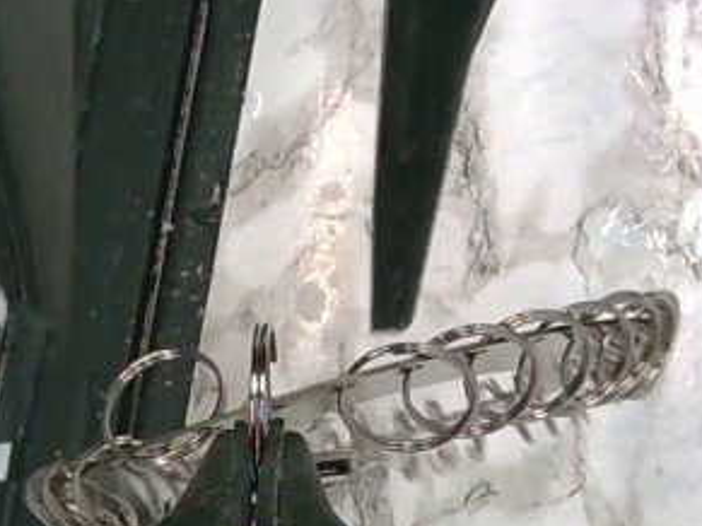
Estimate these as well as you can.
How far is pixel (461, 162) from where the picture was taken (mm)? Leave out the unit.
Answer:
392
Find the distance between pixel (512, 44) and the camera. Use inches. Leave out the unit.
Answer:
16
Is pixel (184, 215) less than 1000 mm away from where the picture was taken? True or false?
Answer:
True
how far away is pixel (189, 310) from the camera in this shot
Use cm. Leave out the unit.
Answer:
40
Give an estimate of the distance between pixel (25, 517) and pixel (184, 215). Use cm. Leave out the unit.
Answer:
15
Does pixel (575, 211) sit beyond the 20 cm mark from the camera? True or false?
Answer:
True
